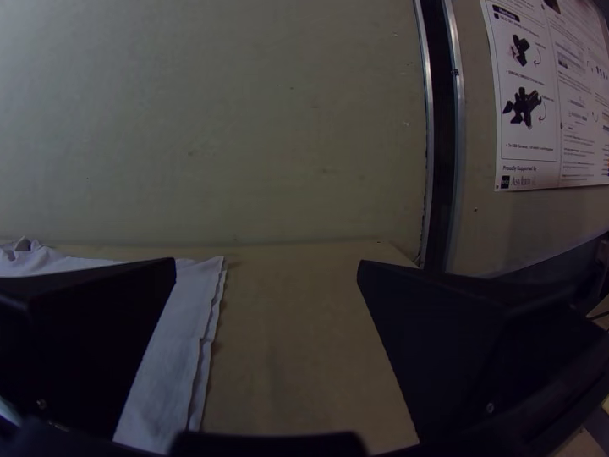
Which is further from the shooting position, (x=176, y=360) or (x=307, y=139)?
(x=307, y=139)

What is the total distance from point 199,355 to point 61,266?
1.172 ft

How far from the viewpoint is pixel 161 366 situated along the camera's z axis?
234mm

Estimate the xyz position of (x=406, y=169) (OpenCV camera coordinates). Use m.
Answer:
(0.219, -0.119, 0.585)

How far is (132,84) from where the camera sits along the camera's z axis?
0.45 m

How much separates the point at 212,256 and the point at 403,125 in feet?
1.51

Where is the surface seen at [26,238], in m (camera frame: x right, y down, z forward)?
(-0.704, 0.055, 0.492)

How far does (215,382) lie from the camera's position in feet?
0.75

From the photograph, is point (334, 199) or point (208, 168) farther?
point (334, 199)

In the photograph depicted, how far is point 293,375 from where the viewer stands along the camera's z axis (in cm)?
24.8

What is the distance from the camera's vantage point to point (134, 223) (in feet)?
1.75

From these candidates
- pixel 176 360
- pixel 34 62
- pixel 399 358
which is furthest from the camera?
pixel 34 62

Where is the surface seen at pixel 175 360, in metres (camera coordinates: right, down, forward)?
(-0.121, 0.134, 0.247)

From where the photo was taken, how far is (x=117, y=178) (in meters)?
0.50

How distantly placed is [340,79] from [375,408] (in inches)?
21.17

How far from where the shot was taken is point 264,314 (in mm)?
343

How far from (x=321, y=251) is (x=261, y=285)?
16.0cm

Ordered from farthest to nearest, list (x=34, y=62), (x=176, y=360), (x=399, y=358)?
(x=34, y=62)
(x=176, y=360)
(x=399, y=358)

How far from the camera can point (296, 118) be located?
0.52 m

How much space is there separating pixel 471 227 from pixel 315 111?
1.537 feet

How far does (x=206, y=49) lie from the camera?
45.9 centimetres

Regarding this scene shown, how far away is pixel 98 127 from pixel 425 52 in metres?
0.72

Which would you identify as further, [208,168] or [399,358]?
[208,168]
